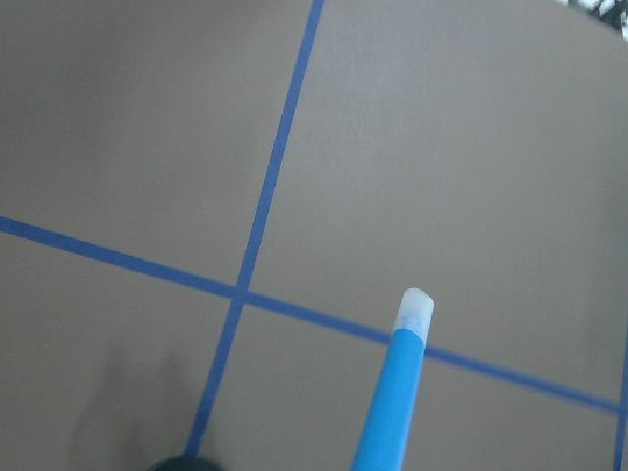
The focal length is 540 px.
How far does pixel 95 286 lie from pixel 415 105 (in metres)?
0.32

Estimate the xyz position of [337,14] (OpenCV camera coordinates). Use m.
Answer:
(0.022, -0.202, 0.492)

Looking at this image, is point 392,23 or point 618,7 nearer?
point 392,23

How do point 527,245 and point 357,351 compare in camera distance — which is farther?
point 527,245

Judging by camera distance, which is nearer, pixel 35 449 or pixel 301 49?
pixel 35 449

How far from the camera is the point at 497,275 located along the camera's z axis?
501 millimetres

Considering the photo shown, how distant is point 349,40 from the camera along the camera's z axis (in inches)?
19.35

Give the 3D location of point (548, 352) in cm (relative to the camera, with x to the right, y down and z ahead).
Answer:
(22.0, 11.1, 50.5)

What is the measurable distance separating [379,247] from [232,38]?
216mm

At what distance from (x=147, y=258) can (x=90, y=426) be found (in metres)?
0.12

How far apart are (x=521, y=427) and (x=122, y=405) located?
13.35 inches

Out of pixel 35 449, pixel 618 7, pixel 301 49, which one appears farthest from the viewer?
pixel 618 7

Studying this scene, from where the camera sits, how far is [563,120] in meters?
0.56

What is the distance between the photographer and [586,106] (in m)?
0.58

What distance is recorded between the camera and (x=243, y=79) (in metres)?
0.45

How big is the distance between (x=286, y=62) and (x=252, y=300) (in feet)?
0.68

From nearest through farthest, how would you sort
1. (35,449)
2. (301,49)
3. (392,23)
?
(35,449) < (301,49) < (392,23)

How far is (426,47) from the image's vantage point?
52.0 centimetres

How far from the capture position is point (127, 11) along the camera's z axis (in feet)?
1.40

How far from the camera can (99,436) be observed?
0.37 metres

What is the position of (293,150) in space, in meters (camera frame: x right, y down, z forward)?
(-0.017, -0.071, 0.454)

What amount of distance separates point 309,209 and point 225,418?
0.573 ft

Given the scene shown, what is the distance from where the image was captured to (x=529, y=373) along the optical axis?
1.620ft
